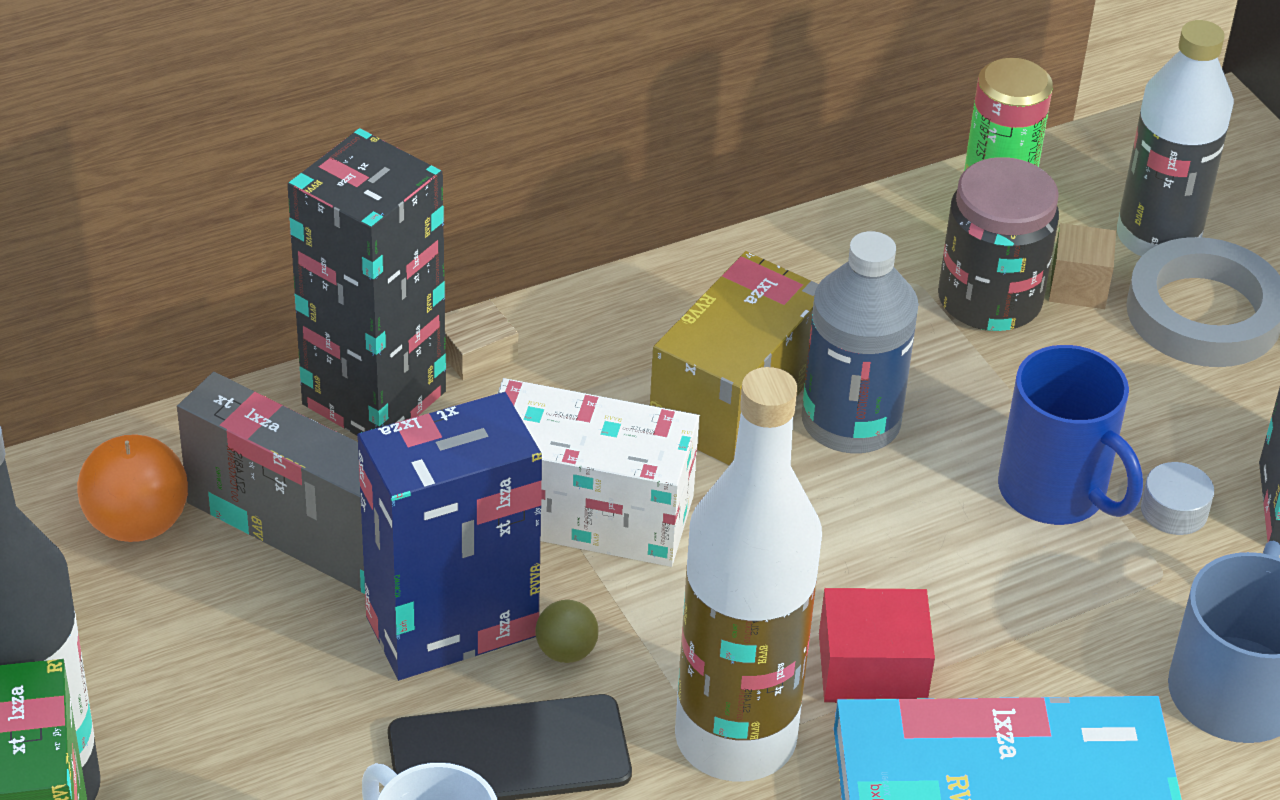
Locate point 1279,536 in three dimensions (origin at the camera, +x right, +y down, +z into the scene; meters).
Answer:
(0.423, 0.090, 1.879)

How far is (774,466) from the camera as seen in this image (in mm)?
1573

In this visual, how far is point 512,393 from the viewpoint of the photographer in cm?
185.4

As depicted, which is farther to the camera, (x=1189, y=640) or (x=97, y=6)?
(x=97, y=6)

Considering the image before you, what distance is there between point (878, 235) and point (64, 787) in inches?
25.90

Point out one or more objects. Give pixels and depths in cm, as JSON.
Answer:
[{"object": "cube", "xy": [1082, 266], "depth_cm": 202.5}, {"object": "box", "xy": [274, 476], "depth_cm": 180.4}]

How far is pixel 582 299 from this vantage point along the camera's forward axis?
203.6 cm

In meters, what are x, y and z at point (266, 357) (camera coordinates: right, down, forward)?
(-0.298, -0.034, 2.267)

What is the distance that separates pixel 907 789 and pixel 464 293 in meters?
0.765

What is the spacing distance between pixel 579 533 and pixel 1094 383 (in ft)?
1.173

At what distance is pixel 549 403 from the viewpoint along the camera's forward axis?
6.065 feet

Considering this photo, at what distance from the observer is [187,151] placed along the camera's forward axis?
2.089m

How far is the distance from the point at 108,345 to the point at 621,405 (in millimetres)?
517

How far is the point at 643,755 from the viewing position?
174.6 cm

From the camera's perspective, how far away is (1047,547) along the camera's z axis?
188.1 centimetres

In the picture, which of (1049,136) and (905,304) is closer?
(905,304)

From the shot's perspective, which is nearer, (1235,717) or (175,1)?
(1235,717)

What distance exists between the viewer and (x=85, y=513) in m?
1.831
